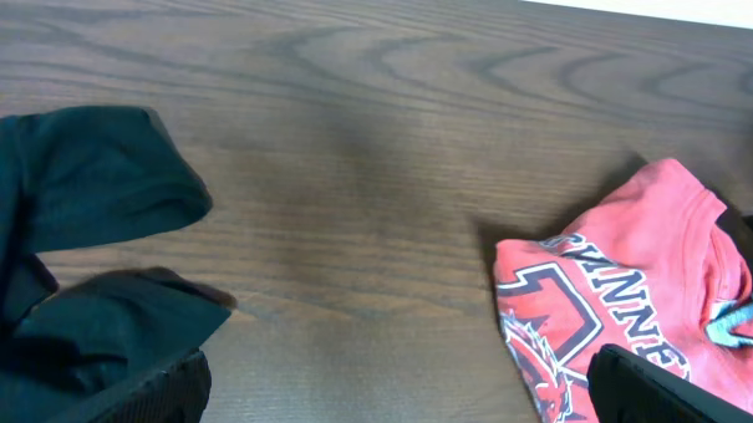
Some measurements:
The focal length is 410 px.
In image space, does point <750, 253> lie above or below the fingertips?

Above.

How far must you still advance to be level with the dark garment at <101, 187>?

20.0 centimeters.

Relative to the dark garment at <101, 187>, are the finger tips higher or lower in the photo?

Lower.

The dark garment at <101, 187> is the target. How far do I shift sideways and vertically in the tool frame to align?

Left: 21.7 centimeters, then down: 3.1 centimeters.

